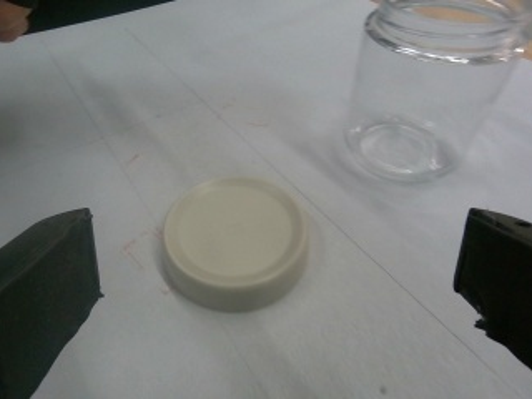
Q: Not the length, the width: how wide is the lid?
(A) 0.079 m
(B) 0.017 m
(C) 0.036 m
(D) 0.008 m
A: (A) 0.079 m
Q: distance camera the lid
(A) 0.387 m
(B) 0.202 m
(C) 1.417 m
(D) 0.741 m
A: (B) 0.202 m
